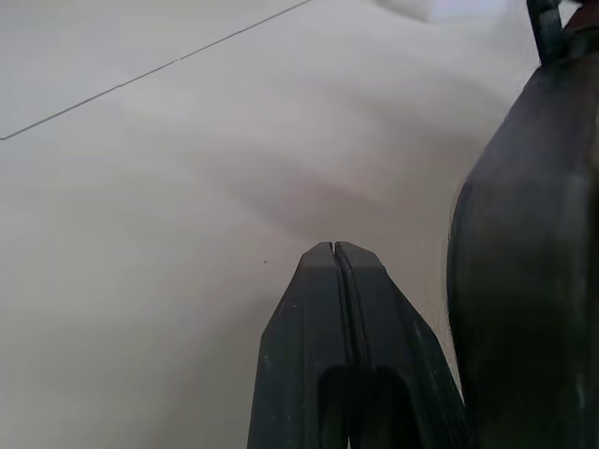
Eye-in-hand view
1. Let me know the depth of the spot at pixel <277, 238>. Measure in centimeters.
13 centimeters
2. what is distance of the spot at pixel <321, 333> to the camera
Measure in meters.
0.06 meters
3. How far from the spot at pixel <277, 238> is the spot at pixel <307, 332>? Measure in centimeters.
7 centimeters
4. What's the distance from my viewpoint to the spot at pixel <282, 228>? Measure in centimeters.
13 centimeters
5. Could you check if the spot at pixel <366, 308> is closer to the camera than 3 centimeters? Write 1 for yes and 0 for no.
0
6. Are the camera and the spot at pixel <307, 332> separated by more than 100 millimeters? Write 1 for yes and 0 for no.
0
